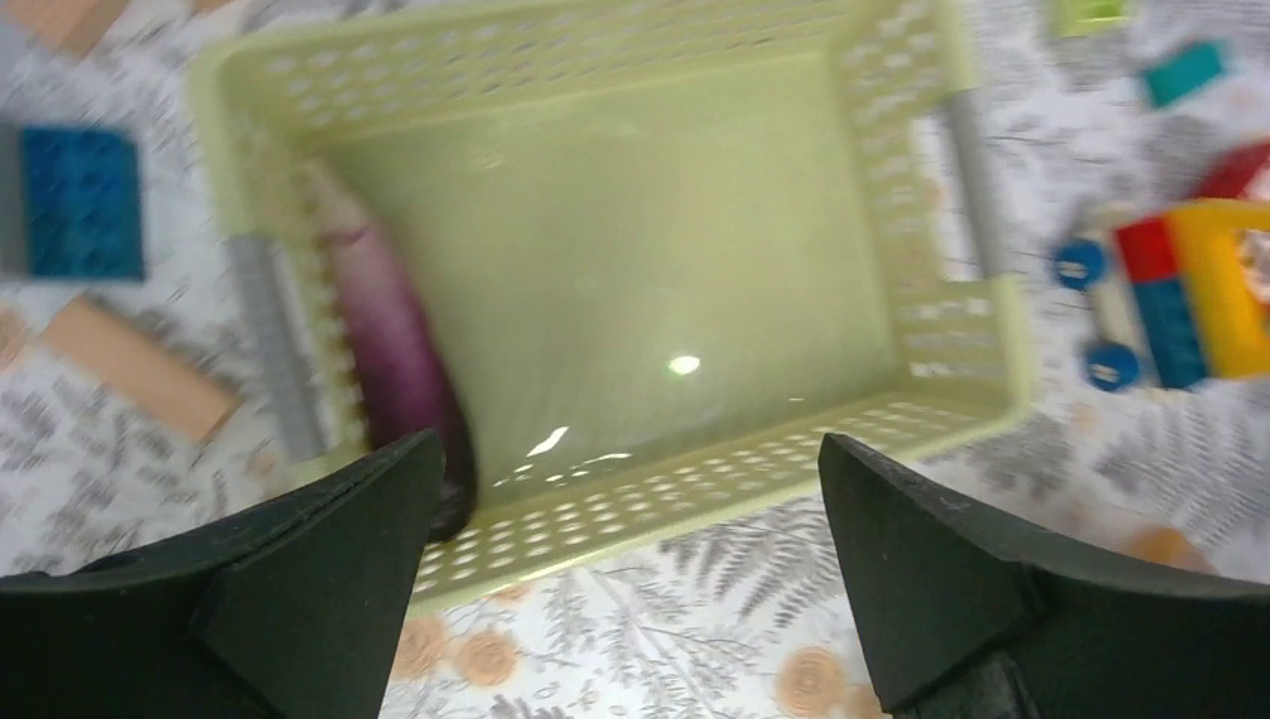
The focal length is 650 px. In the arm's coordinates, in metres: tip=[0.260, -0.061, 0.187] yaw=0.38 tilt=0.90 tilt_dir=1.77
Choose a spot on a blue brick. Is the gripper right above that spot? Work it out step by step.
Blue brick: at (81, 183)
Going straight down, the gripper lands at: (555, 407)
Gap right in the picture ≈ -0.200 m
Gap up in the picture ≈ 0.095 m
Picture right, in the arm's axes = (cos(yaw), sin(yaw)) = (cos(0.38), sin(0.38)) = (0.929, 0.371)
Picture up, in the arm's axes = (-sin(yaw), cos(yaw)) = (-0.371, 0.929)
Move = gap right × picture right + gap up × picture up = -0.200 × (0.929, 0.371) + 0.095 × (-0.371, 0.929) = (-0.221, 0.014) m
Goal = tip + move = (0.260, -0.061) + (-0.221, 0.014) = (0.039, -0.047) m
Distance to move = √((-0.221)² + 0.014²) = 0.221 m
Lined up (within 0.02 m)? 0.221 ≥ 0.02, so no
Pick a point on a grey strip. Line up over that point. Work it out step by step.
Grey strip: at (249, 246)
Going straight down, the gripper lands at: (555, 407)
Gap right in the picture ≈ -0.113 m
Gap up in the picture ≈ 0.060 m
Picture right, in the arm's axes = (cos(yaw), sin(yaw)) = (cos(0.38), sin(0.38)) = (0.929, 0.371)
Picture up, in the arm's axes = (-sin(yaw), cos(yaw)) = (-0.371, 0.929)
Move = gap right × picture right + gap up × picture up = -0.113 × (0.929, 0.371) + 0.060 × (-0.371, 0.929) = (-0.127, 0.014) m
Goal = tip + move = (0.260, -0.061) + (-0.127, 0.014) = (0.133, -0.047) m
Distance to move = √((-0.127)² + 0.014²) = 0.128 m
Lined up before the move (within 0.02 m)? 0.128 ≥ 0.02, so no
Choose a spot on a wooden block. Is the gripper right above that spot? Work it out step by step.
Wooden block: at (86, 336)
Going straight down, the gripper lands at: (555, 407)
Gap right in the picture ≈ -0.198 m
Gap up in the picture ≈ 0.032 m
Picture right, in the arm's axes = (cos(yaw), sin(yaw)) = (cos(0.38), sin(0.38)) = (0.929, 0.371)
Picture up, in the arm's axes = (-sin(yaw), cos(yaw)) = (-0.371, 0.929)
Move = gap right × picture right + gap up × picture up = -0.198 × (0.929, 0.371) + 0.032 × (-0.371, 0.929) = (-0.196, -0.044) m
Goal = tip + move = (0.260, -0.061) + (-0.196, -0.044) = (0.064, -0.105) m
Distance to move = √((-0.196)² + (-0.044)²) = 0.201 m
Lined up (within 0.02 m)? 0.201 ≥ 0.02, so no
